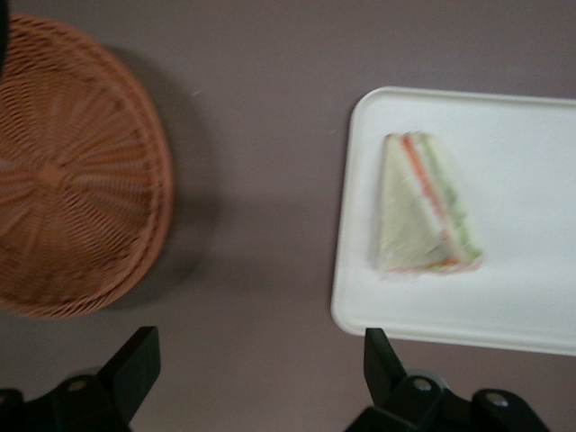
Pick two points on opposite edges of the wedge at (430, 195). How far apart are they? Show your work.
True size: about 13.8 cm
Opposite edges: (430, 135), (430, 271)
Apparent size = 271 - 135 = 136 px
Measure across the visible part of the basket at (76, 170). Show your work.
True size: about 26.6 cm
Opposite edges: (87, 36), (87, 312)
Apparent size = 312 - 36 = 276 px
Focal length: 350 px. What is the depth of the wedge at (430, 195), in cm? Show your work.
Distance from the camera = focal length * true size / apparent size = 350 * 13.8 / 136 = 35.5 cm
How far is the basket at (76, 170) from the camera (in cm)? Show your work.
Distance from the camera = focal length * true size / apparent size = 350 * 26.6 / 276 = 33.7 cm
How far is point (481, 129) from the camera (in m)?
0.354
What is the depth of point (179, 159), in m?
0.380
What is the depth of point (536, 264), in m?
0.376
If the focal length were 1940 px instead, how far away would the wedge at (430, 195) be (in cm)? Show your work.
Distance from the camera = focal length * true size / apparent size = 1940 * 13.8 / 136 = 196.9 cm
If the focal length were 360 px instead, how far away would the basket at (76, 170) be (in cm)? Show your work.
Distance from the camera = focal length * true size / apparent size = 360 * 26.6 / 276 = 34.7 cm
